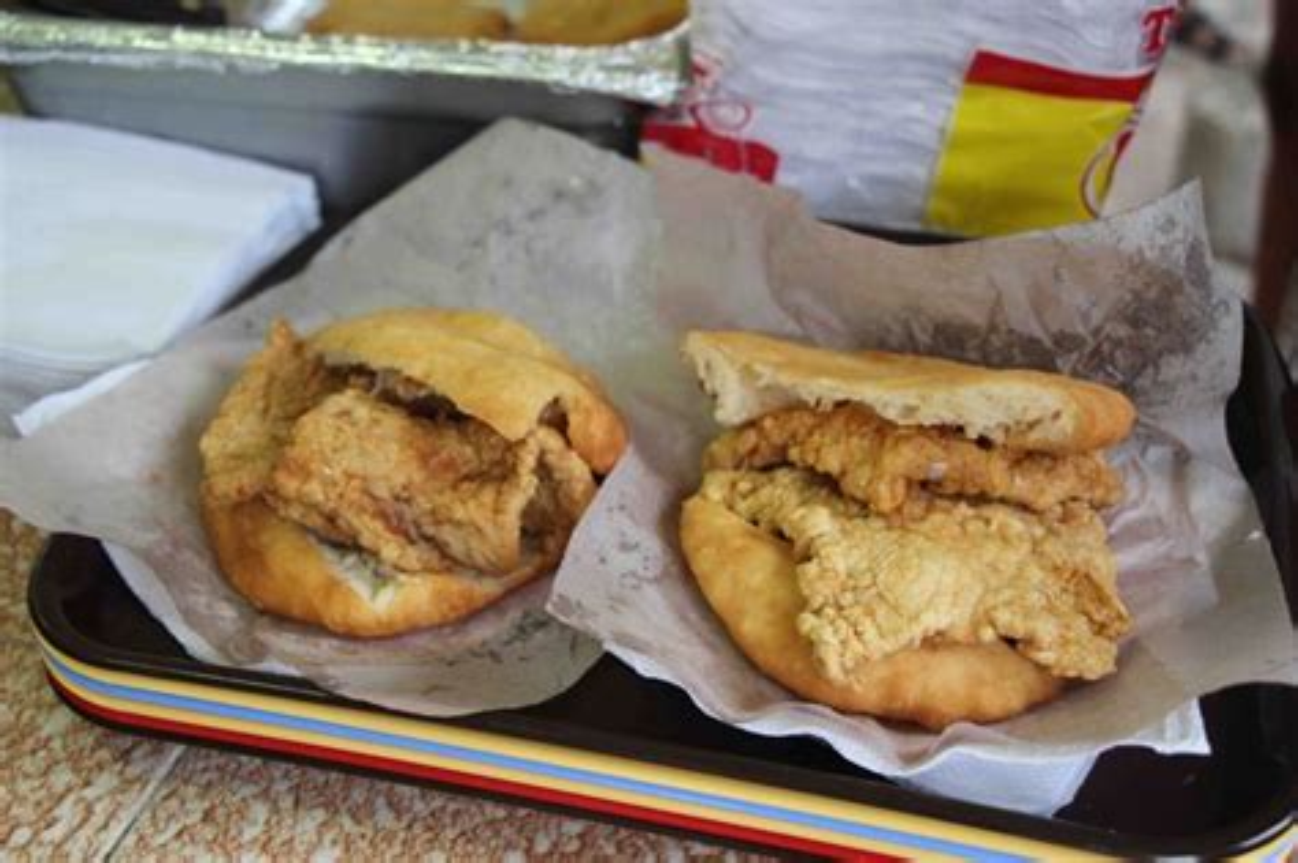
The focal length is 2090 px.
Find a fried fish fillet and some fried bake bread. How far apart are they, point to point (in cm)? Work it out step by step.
Fried fish fillet: at (935, 573), depth ≈ 60.7 cm
Fried bake bread: at (910, 393), depth ≈ 62.7 cm
Difference across the image ≈ 5.3 cm
Depth difference = 62.7 − 60.7 = 2.0 cm
Total distance = √(difference across the image² + depth difference²) = √(5.3² + 2.0²) = 5.7 cm
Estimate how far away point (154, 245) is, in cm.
78.2
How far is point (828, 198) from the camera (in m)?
0.812
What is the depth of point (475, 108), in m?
0.826
